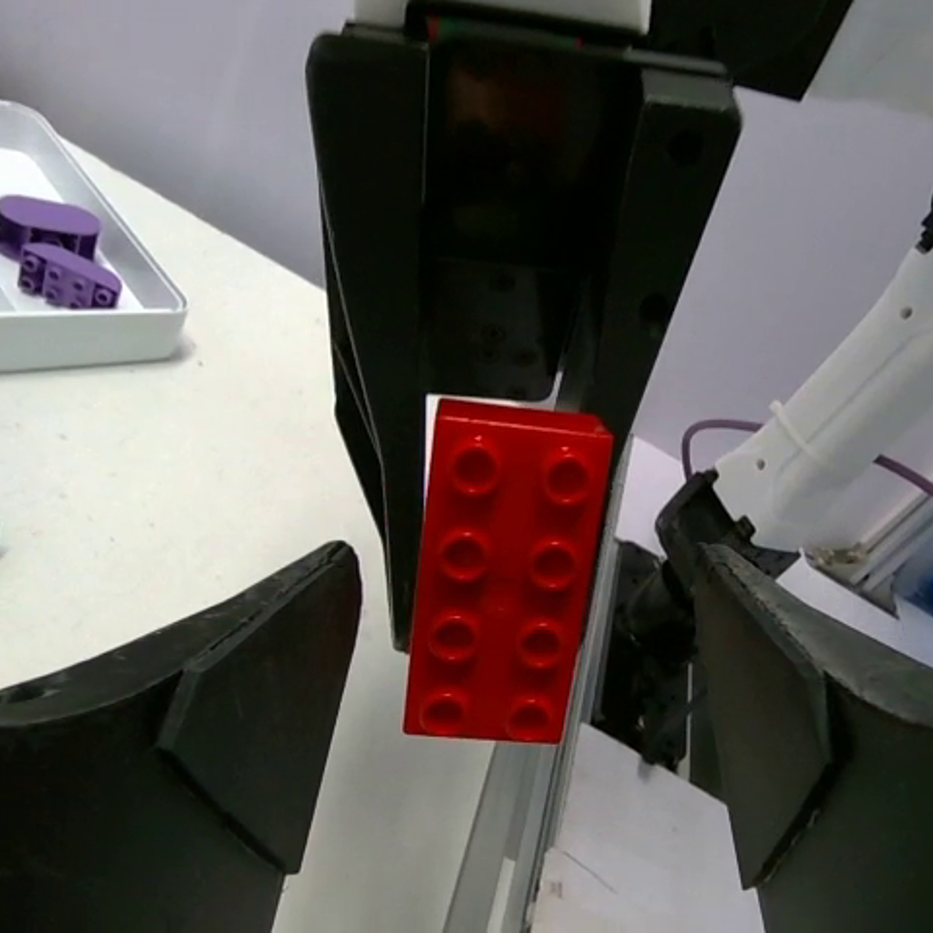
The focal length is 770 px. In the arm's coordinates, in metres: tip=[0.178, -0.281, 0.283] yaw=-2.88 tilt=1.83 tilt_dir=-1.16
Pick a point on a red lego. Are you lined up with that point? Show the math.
Red lego: at (519, 475)
Going straight down, the gripper lands at: (523, 559)
Error right in the image ≈ -0.010 m
Error up in the image ≈ -0.003 m
Image right, in the arm's axes = (cos(yaw), sin(yaw)) = (cos(-2.88), sin(-2.88)) = (-0.966, -0.259)
Image up, in the arm's axes = (-sin(yaw), cos(yaw)) = (0.259, -0.966)
Move = error right × image right + error up × image up = -0.010 × (-0.966, -0.259) + (-0.003) × (0.259, -0.966) = (0.009, 0.005) m
Goal = tip + move = (0.178, -0.281) + (0.009, 0.005) = (0.187, -0.276) m
Length of the move = √(0.009² + 0.005²) = 0.010 m
Lined up (within 0.02 m)? 0.010 < 0.02, so yes
